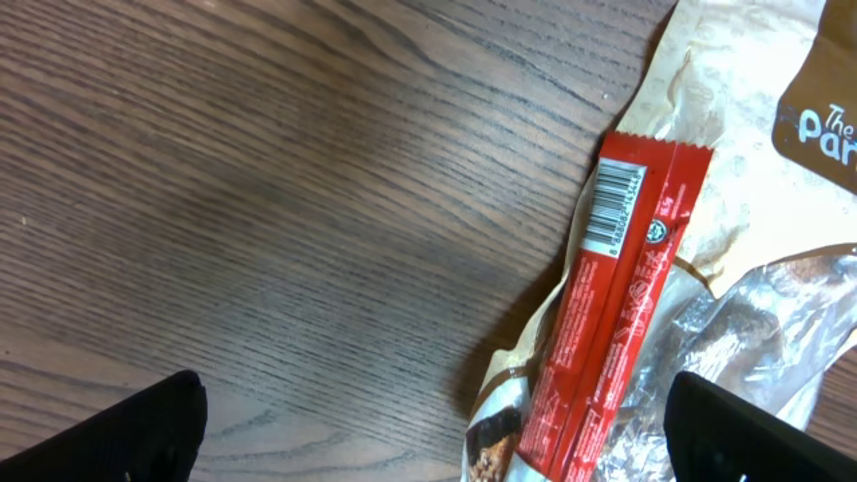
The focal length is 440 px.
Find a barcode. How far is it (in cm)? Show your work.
Pixel: (620, 176)
Edges: (604, 253), (623, 162)
Size in the image = sqrt((623 - 604)^2 + (253 - 162)^2) = 93 px
True size: about 3.2 cm
Distance = focal length * true size / size in the image = 440 * 3.2 / 93 = 15.1 cm
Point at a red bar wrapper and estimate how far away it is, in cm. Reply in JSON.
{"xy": [644, 205], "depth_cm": 14.5}
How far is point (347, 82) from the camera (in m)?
0.149
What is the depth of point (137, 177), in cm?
15.2
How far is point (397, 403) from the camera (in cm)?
18.1
